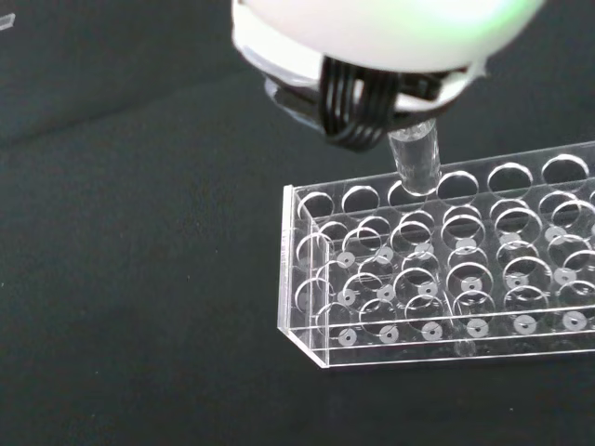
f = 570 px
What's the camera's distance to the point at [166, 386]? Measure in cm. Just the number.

35.2

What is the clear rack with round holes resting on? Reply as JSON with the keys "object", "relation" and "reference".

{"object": "clear rack", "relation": "on", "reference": "black surface"}

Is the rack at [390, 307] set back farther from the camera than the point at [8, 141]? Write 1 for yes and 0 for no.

0

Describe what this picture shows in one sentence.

A robot gripper holds a clear tube over a transparent rack with rows of round holes.

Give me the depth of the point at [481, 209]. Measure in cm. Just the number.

33.5

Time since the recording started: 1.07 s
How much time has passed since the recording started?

1.07 s have passed since the recording started.

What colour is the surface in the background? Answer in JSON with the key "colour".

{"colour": "black"}

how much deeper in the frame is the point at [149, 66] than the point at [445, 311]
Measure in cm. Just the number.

18.0

